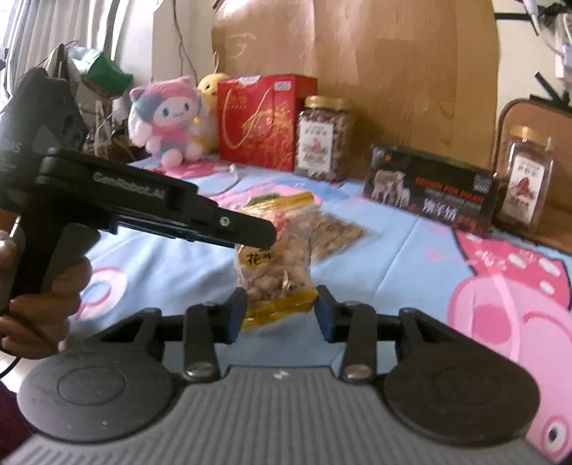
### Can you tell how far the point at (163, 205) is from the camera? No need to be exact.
Roughly 11 centimeters.

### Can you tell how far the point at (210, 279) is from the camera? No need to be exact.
Roughly 21 centimeters.

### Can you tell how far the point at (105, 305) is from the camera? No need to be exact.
Roughly 17 centimeters.

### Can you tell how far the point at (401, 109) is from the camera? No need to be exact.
Roughly 46 centimeters.

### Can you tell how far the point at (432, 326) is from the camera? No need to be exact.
Roughly 7 centimeters.

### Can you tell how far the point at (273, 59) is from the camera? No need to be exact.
Roughly 58 centimeters.

